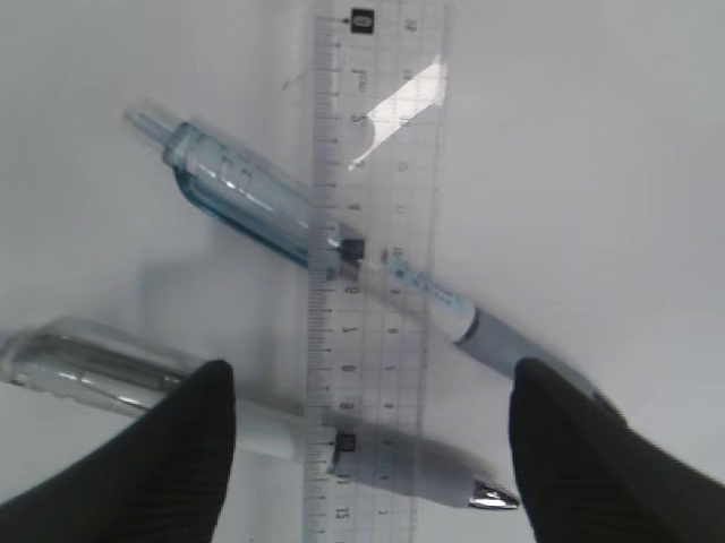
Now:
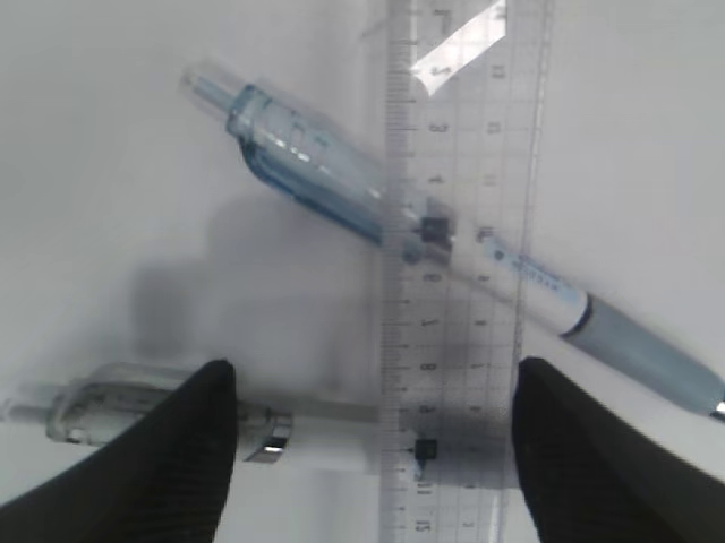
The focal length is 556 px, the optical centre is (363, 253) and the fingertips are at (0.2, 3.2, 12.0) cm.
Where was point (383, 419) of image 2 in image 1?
[308, 414]
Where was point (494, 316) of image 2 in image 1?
[404, 325]
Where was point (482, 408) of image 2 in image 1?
[394, 406]
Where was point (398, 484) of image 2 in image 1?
[320, 475]
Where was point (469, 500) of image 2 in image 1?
[383, 490]
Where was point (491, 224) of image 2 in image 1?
[401, 246]
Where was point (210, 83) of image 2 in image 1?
[149, 119]
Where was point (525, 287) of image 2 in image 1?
[429, 301]
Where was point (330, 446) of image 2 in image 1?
[261, 433]
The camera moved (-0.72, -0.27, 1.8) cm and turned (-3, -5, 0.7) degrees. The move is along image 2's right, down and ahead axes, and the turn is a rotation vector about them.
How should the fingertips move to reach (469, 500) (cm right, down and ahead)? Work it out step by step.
Match in image 1: (383, 490)
Lens distortion: small
Without the rotation = (383, 490) rotated by (3, 5, -0.7) degrees = (434, 457)
Parallax in y = 457 − 500 = -43 px
Pixels from centre = 457 − 253 = 204 px
Depth = (focal length × move down − pixels from centre × move ahead) / parallax = (556 × (-0.27) − 204 × 1.8) / (-43) = (-150.12 − 367.2) / (-43) = -517.32 / (-43) = 12.0 cm
Right of the camera = (x − centre x) × depth / focal length = (469 − 363) × 12.0 / 556 = 2.3 cm
Down from the camera = (y − centre y) × depth / focal length = (500 − 253) × 12.0 / 556 = 5.3 cm
Offset = (right, down, depth) − fingertips = (2.3, 5.3, 12.0) − (0.2, 3.2, 12.0) = (2.1, 2.1, 0.0) cm
Between the fingers? no
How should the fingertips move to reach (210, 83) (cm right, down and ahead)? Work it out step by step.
Match in image 1: (149, 119)
Lens distortion: small, but the point shifts too little to triangulate reliably
Depth ≈ 11.2 cm
Right of the camera = (x − centre x) × depth / focal length = (210 − 363) × 11.2 / 556 = -3.1 cm
Down from the camera = (y − centre y) × depth / focal length = (83 − 253) × 11.2 / 556 = -3.4 cm
Offset = (right, down, depth) − fingertips = (-3.1, -3.4, 11.2) − (0.2, 3.2, 12.0) = (-3.3, -6.6, -0.8) cm
Between the fingers? no
